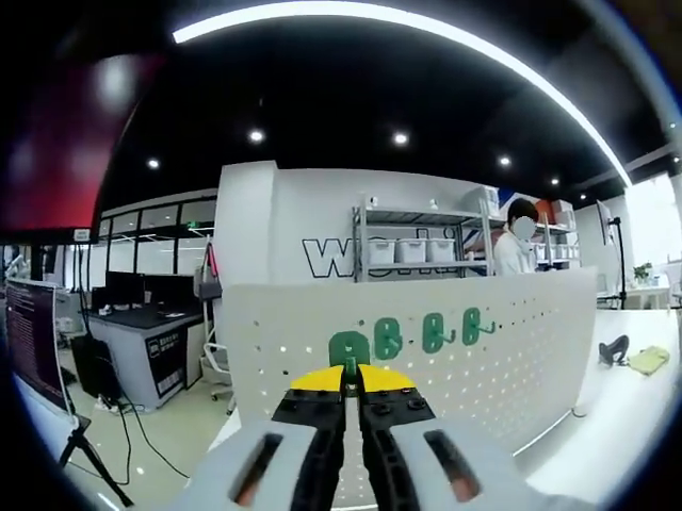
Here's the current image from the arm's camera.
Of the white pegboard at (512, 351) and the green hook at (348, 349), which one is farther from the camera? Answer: white pegboard
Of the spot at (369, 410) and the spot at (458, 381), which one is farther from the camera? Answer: spot at (458, 381)
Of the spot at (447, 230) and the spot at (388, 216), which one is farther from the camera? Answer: spot at (447, 230)
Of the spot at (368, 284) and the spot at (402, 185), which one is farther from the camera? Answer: spot at (402, 185)
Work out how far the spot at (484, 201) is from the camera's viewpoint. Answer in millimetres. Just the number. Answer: 2277
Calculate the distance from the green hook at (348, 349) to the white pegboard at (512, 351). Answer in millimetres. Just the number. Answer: 257
